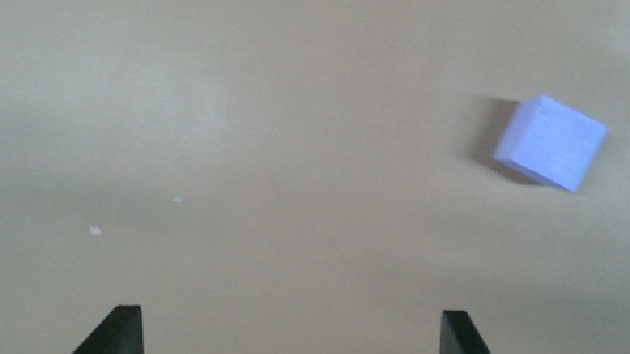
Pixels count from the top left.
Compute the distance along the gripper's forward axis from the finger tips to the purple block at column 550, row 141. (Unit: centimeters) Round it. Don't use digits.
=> Twenty-six centimetres
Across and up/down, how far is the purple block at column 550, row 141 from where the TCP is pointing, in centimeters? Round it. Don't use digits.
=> Right: twenty centimetres, up: four centimetres
